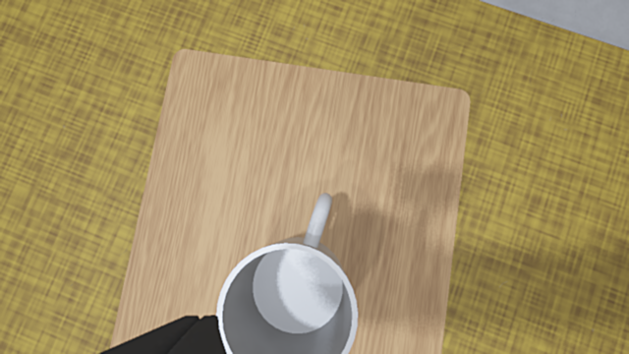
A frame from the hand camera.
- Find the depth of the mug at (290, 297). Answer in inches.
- 12.0 inches
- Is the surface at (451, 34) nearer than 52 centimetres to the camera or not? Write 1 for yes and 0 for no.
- 1
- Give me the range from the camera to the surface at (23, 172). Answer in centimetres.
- 32.8 centimetres
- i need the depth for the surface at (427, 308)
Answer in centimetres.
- 30.6 centimetres
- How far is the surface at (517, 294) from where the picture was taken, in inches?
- 12.1 inches
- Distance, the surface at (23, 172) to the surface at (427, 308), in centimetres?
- 36.9 centimetres
